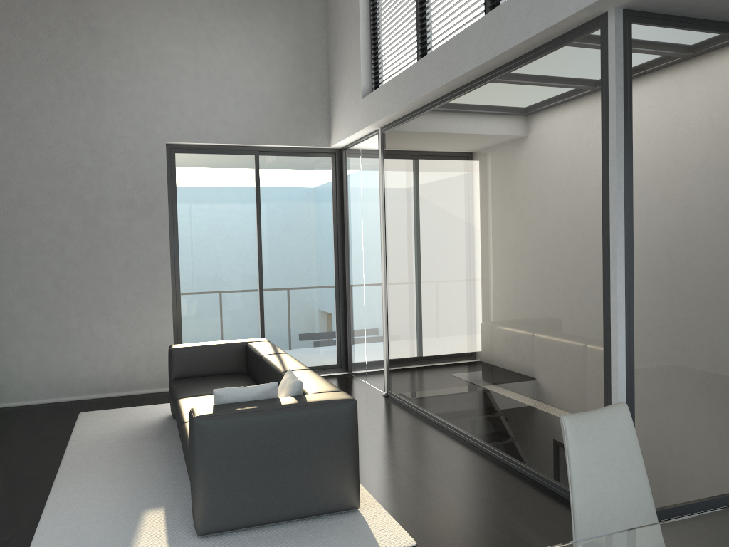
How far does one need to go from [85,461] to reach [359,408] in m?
2.40

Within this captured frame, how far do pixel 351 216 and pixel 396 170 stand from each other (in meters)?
1.44

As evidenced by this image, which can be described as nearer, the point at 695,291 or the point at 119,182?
the point at 695,291

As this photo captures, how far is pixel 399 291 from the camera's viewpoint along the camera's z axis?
602 centimetres

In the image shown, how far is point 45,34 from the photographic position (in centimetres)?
639

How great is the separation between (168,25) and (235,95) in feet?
3.26

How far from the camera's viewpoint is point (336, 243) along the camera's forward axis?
7.63m

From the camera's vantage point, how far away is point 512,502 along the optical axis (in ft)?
12.2

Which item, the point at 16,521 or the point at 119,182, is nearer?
the point at 16,521

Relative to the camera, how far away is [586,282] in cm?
350

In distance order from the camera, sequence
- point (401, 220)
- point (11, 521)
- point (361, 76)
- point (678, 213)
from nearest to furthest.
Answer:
point (678, 213)
point (11, 521)
point (401, 220)
point (361, 76)

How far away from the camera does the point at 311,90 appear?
289 inches

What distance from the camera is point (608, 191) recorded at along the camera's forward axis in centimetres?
330

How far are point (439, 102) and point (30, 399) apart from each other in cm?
501

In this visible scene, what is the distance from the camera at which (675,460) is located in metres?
3.44

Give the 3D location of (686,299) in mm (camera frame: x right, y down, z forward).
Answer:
(1751, 141, 3432)

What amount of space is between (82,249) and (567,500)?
207 inches

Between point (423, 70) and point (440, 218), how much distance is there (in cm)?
117

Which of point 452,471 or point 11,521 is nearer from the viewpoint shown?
point 11,521

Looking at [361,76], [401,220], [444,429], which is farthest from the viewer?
[361,76]

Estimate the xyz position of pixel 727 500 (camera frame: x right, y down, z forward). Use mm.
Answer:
(2053, 1283, 3573)

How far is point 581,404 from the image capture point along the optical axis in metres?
3.57

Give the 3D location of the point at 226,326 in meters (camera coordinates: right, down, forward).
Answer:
(-1.57, 0.60, 7.20)
